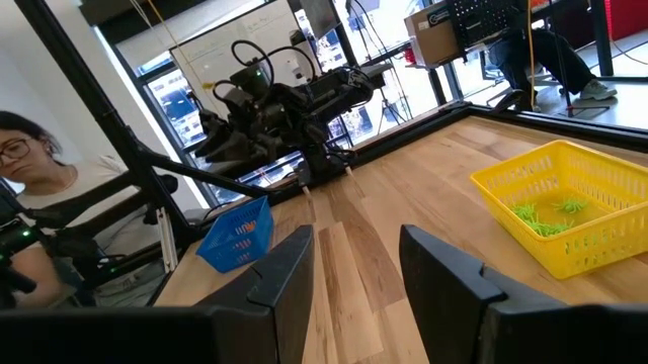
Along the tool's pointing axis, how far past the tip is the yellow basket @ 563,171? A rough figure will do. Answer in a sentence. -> Only counting the approach direction, the yellow basket @ 563,171 is forward of the fingertip plane by 26 centimeters.
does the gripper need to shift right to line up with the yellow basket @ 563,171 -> Yes
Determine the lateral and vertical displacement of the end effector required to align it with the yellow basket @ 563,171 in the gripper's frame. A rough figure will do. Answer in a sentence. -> The in-plane displacement from the gripper axis to the yellow basket @ 563,171 amounts to 25 centimeters to the right and 6 centimeters down.
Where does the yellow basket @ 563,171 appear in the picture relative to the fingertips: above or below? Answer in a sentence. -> In the picture, the yellow basket @ 563,171 is above the fingertips.
